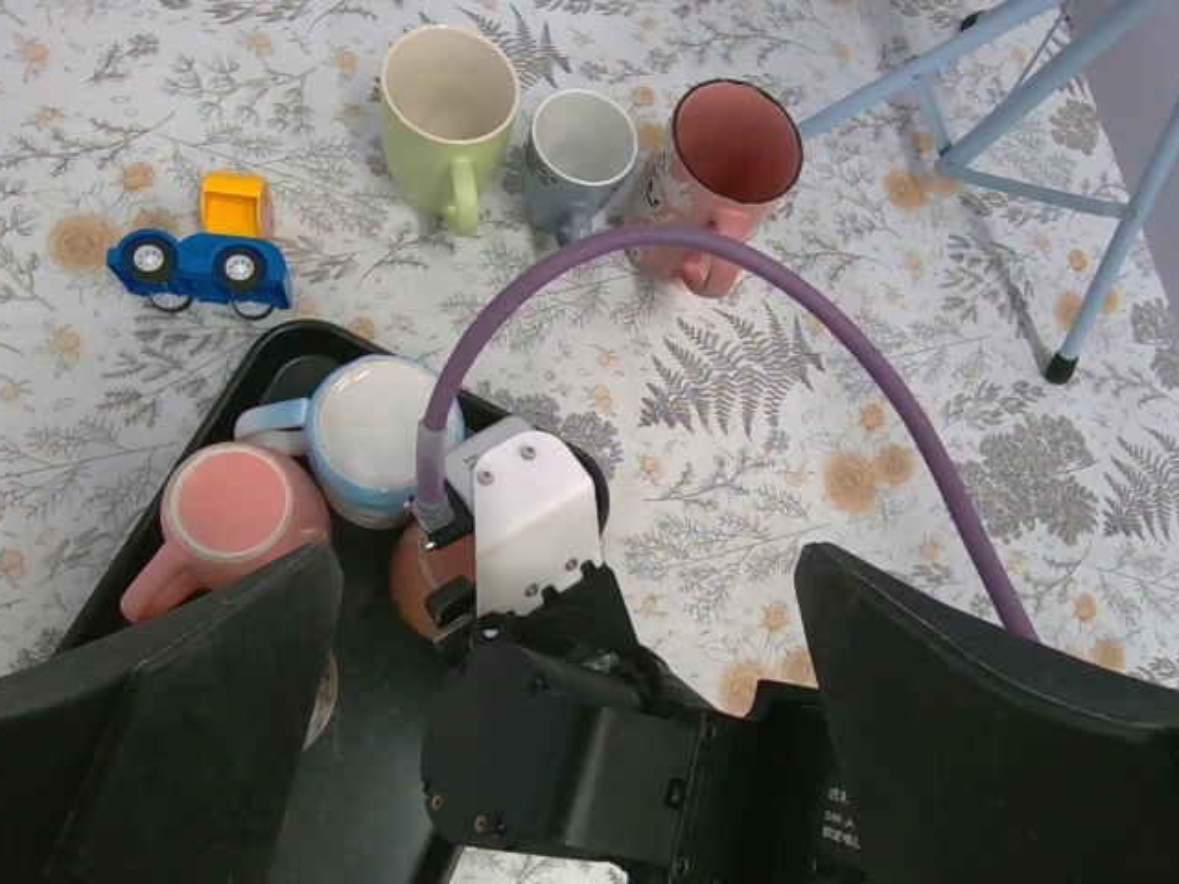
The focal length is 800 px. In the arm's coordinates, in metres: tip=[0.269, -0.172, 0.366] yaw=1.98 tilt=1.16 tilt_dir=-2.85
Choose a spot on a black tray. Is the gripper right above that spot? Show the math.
Black tray: at (354, 829)
Spot straight below the gripper: (459, 615)
Error right in the image: about -0.035 m
Error up in the image: about -0.109 m
Image right, in the arm's axes = (cos(yaw), sin(yaw)) = (cos(1.98), sin(1.98)) = (-0.398, 0.917)
Image up, in the arm's axes = (-sin(yaw), cos(yaw)) = (-0.917, -0.398)
Move = error right * image right + error up * image up = -0.035 * (-0.398, 0.917) + (-0.109) * (-0.917, -0.398) = (0.114, 0.011) m
New position = tip + move = (0.269, -0.172) + (0.114, 0.011) = (0.383, -0.161) m
Distance to move = sqrt(0.114^2 + 0.011^2) = 0.115 m
Lined up (within 0.02 m)? 0.115 >= 0.02, so no
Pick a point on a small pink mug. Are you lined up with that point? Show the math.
Small pink mug: at (686, 183)
Spot straight below the gripper: (459, 615)
Error right in the image: about 0.131 m
Error up in the image: about 0.258 m
Image right, in the arm's axes = (cos(yaw), sin(yaw)) = (cos(1.98), sin(1.98)) = (-0.398, 0.917)
Image up, in the arm's axes = (-sin(yaw), cos(yaw)) = (-0.917, -0.398)
Move = error right * image right + error up * image up = 0.131 * (-0.398, 0.917) + 0.258 * (-0.917, -0.398) = (-0.289, 0.017) m
New position = tip + move = (0.269, -0.172) + (-0.289, 0.017) = (-0.020, -0.155) m
Distance to move = sqrt((-0.289)^2 + 0.017^2) = 0.289 m
Lined up (within 0.02 m)? 0.289 >= 0.02, so no
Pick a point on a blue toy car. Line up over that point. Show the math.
Blue toy car: at (220, 267)
Spot straight below the gripper: (459, 615)
Error right in the image: about -0.131 m
Error up in the image: about 0.198 m
Image right, in the arm's axes = (cos(yaw), sin(yaw)) = (cos(1.98), sin(1.98)) = (-0.398, 0.917)
Image up, in the arm's axes = (-sin(yaw), cos(yaw)) = (-0.917, -0.398)
Move = error right * image right + error up * image up = -0.131 * (-0.398, 0.917) + 0.198 * (-0.917, -0.398) = (-0.129, -0.199) m
New position = tip + move = (0.269, -0.172) + (-0.129, -0.199) = (0.140, -0.371) m
Distance to move = sqrt((-0.129)^2 + (-0.199)^2) = 0.237 m
Lined up before moving (within 0.02 m)? 0.237 >= 0.02, so no
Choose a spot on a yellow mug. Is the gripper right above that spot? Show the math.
Yellow mug: at (446, 78)
Spot straight below the gripper: (459, 615)
Error right in the image: about -0.012 m
Error up in the image: about 0.334 m
Image right, in the arm's axes = (cos(yaw), sin(yaw)) = (cos(1.98), sin(1.98)) = (-0.398, 0.917)
Image up, in the arm's axes = (-sin(yaw), cos(yaw)) = (-0.917, -0.398)
Move = error right * image right + error up * image up = -0.012 * (-0.398, 0.917) + 0.334 * (-0.917, -0.398) = (-0.302, -0.144) m
New position = tip + move = (0.269, -0.172) + (-0.302, -0.144) = (-0.033, -0.316) m
Distance to move = sqrt((-0.302)^2 + (-0.144)^2) = 0.335 m
Lined up (within 0.02 m)? 0.335 >= 0.02, so no
